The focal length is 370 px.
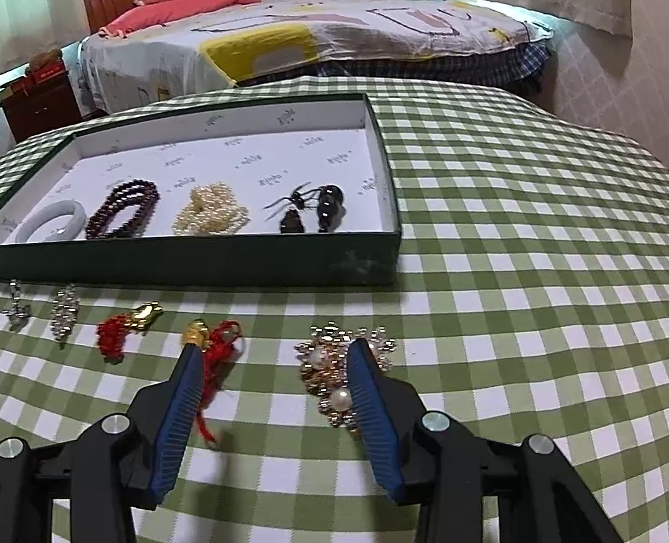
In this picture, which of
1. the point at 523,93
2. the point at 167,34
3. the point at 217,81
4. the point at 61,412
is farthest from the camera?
the point at 523,93

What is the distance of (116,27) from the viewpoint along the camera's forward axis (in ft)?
4.92

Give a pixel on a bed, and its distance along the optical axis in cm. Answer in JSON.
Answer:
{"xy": [315, 32], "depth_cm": 58.1}

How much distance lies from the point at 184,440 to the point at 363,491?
7.1 cm

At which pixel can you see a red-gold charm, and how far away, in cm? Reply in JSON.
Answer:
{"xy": [215, 347], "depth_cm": 15.4}

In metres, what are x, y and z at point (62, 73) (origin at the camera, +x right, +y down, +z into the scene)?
(-1.466, -1.119, 1.431)

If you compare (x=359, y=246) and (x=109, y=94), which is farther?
(x=109, y=94)

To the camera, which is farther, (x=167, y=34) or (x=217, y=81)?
(x=167, y=34)

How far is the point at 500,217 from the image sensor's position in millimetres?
232

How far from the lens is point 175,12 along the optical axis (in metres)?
1.55

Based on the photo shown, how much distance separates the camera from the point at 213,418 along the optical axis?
13.9cm

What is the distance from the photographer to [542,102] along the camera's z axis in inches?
52.60

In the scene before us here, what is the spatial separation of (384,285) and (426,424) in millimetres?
117

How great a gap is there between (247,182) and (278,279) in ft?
0.37

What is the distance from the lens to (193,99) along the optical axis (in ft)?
1.59

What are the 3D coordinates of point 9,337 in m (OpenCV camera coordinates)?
(-0.197, 0.044, 0.161)

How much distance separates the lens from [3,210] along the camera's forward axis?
0.23 meters

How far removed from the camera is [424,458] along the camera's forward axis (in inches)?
2.84

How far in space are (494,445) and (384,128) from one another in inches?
12.54

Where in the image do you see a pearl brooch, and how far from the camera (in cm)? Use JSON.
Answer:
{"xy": [335, 360], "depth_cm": 14.6}
